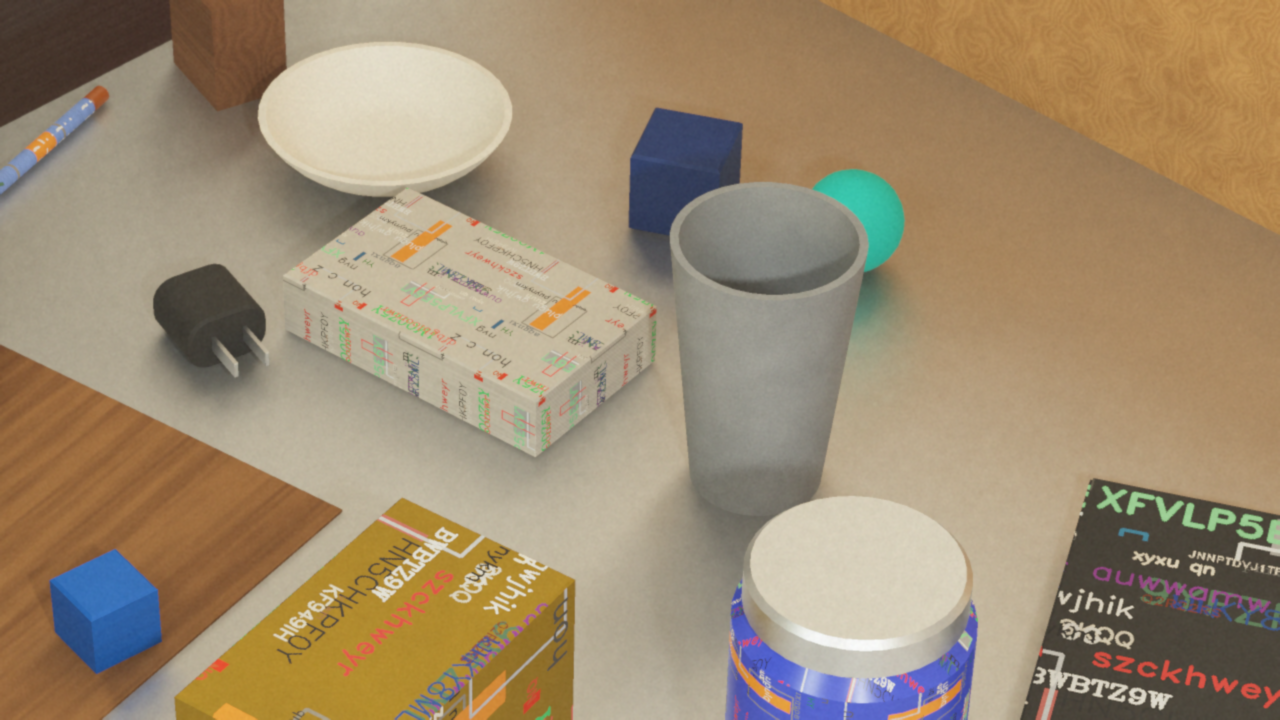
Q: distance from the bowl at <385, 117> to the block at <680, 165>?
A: 0.5 ft
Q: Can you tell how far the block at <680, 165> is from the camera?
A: Somewhere near 4.5 ft.
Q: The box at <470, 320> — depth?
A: The box at <470, 320> sits about 4.3 ft away.
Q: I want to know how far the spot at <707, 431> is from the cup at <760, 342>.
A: Looks like 0.2 ft.
